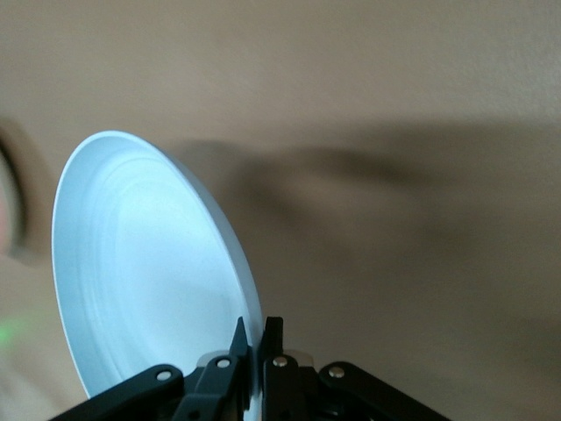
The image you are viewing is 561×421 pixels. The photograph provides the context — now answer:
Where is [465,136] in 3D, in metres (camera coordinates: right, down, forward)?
(0.089, -0.037, 0.164)

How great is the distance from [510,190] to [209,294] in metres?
0.16

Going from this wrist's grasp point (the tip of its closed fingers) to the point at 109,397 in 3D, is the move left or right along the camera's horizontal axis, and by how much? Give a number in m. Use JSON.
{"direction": "left", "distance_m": 0.040}

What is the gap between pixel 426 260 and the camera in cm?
18.8

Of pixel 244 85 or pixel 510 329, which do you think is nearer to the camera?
pixel 510 329

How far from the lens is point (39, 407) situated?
58.1 cm

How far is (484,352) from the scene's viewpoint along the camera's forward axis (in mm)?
182

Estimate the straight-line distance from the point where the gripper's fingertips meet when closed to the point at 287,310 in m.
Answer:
0.08

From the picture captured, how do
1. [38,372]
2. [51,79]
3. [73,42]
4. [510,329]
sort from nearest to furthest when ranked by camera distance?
[510,329], [73,42], [51,79], [38,372]

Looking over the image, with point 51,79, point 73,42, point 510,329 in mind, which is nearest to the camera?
point 510,329

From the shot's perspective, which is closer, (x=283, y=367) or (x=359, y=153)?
(x=283, y=367)

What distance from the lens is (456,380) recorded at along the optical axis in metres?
0.19

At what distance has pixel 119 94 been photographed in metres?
0.29

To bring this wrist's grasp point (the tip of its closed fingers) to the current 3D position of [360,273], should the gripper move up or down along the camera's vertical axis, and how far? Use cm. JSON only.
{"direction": "up", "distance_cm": 2.2}

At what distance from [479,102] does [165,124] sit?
22.0cm

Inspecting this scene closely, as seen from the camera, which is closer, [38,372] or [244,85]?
[244,85]

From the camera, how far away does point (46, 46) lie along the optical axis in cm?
33.7

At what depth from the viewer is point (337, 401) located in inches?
4.06

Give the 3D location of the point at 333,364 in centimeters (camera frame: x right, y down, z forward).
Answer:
(1.7, 5.1, 11.4)

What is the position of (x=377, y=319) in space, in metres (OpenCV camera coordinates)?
(0.059, 0.067, 0.211)

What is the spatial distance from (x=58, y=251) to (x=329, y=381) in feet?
0.69

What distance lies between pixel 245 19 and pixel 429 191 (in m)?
0.15

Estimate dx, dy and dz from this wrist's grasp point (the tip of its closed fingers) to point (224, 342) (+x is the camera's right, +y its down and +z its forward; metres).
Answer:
(-0.022, 0.014, 0.026)

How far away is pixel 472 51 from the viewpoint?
0.15 m

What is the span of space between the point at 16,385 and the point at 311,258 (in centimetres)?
71.6

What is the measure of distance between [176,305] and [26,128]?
0.34 meters

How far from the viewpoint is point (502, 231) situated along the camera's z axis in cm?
16.5
